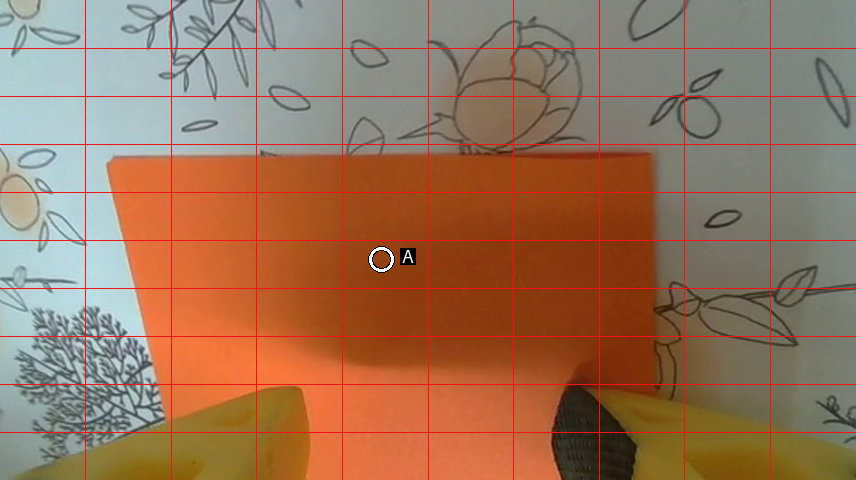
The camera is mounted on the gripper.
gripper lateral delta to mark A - left by 1cm
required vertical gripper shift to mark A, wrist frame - up by 2cm
